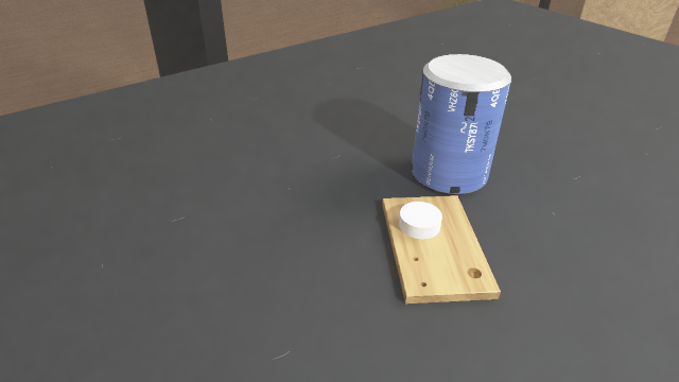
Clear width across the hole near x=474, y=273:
1cm
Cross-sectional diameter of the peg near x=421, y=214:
3cm
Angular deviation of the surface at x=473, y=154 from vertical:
0°
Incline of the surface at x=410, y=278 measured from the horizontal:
0°
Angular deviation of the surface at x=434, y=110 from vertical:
0°
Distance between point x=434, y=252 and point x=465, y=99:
13cm
